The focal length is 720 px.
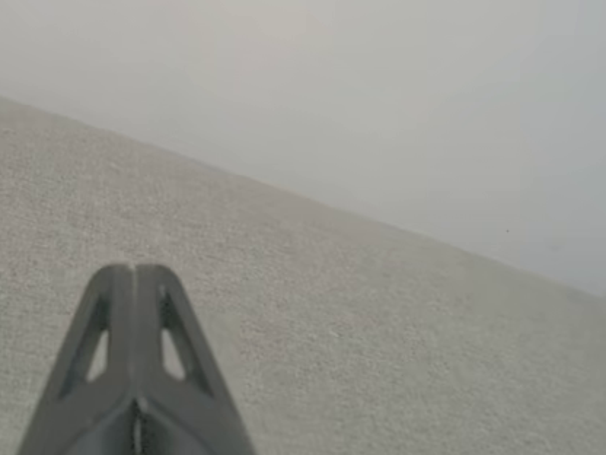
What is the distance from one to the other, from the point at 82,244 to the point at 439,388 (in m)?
0.168

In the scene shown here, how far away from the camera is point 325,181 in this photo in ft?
2.373

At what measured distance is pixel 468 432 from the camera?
322 millimetres

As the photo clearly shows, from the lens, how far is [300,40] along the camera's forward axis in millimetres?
636

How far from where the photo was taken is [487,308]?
40.9 centimetres

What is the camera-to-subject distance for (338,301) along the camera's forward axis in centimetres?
35.4

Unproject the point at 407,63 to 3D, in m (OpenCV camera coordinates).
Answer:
(0.092, -0.149, 0.672)

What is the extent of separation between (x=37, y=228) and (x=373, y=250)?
7.37 inches

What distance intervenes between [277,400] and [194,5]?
0.410 m

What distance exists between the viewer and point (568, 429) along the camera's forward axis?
35.6 centimetres

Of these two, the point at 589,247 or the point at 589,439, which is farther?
the point at 589,247

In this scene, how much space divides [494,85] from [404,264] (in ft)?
1.135

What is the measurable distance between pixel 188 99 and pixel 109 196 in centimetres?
31.4

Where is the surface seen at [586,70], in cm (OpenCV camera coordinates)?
(25.0, -14.3, 69.7)

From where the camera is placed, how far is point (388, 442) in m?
0.296

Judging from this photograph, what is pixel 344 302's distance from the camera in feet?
1.170

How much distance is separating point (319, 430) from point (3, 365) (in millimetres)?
121

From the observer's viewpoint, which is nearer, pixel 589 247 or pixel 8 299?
pixel 8 299

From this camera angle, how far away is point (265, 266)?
354 mm

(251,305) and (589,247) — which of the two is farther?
(589,247)

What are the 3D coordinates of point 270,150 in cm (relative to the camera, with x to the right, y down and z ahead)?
(-3.2, -7.3, 69.3)
